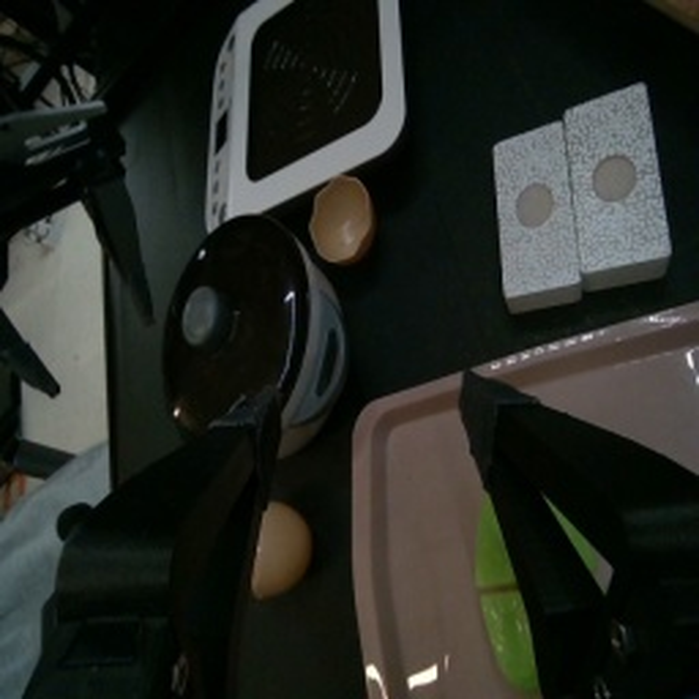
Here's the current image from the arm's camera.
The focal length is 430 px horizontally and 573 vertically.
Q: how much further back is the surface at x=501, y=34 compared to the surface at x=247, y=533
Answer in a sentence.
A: The surface at x=501, y=34 is more remote from the camera than the surface at x=247, y=533 by 16.5 centimeters.
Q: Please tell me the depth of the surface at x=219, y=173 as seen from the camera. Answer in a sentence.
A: Looking through the camera, the surface at x=219, y=173 is about 34.2 centimeters away.
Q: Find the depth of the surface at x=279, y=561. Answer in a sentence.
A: Seen from the camera, the surface at x=279, y=561 lies at a depth of 24.5 centimeters.
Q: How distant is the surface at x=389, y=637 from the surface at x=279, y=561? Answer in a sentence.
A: distance from the surface at x=279, y=561 to the surface at x=389, y=637 is roughly 6.8 centimeters
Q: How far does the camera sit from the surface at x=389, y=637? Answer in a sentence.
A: The depth of the surface at x=389, y=637 is 22.8 centimeters.
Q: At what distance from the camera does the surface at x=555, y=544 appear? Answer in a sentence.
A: The depth of the surface at x=555, y=544 is 10.9 centimeters.
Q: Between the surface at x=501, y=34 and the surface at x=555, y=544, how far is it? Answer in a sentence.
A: The direct distance between the surface at x=555, y=544 and the surface at x=501, y=34 works out to 26.1 centimeters.
